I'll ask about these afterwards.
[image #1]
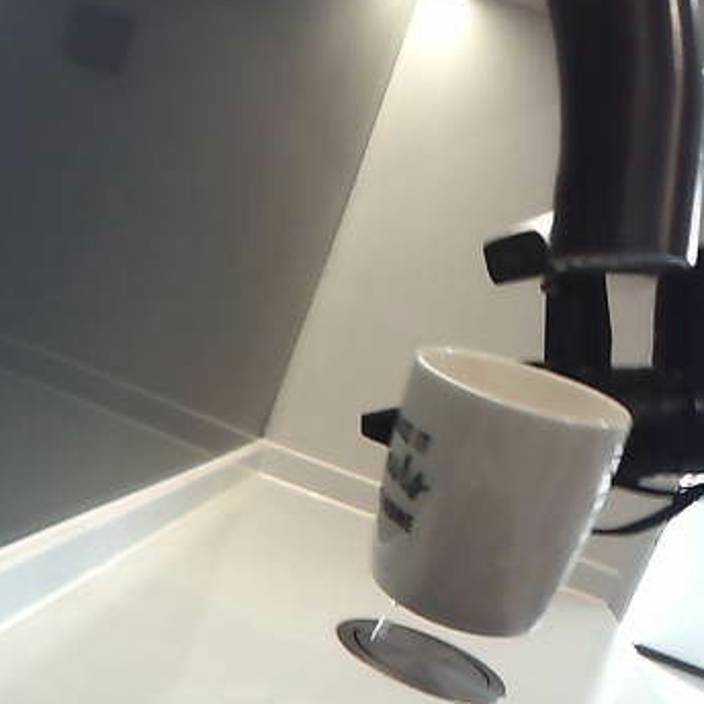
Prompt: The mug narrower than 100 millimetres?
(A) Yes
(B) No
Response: (A)

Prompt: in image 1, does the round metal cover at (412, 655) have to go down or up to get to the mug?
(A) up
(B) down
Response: (A)

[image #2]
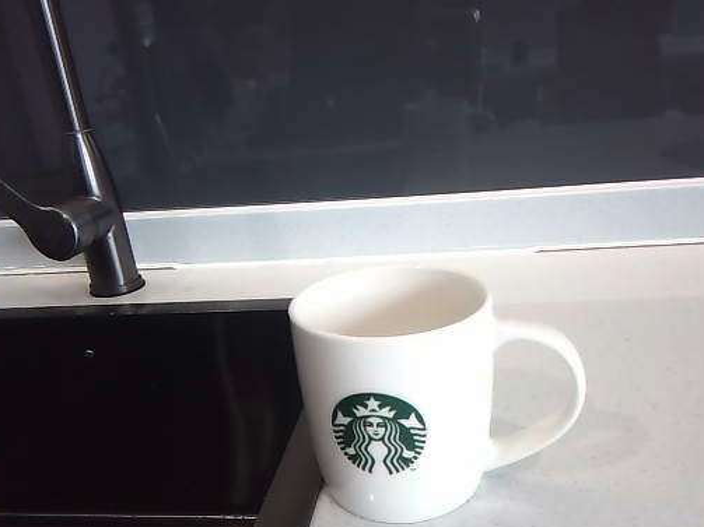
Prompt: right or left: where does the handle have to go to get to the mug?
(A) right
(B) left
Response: (B)

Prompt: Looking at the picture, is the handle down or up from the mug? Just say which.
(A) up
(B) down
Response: (B)

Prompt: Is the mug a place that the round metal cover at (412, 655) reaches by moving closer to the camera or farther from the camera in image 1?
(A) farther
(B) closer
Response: (B)

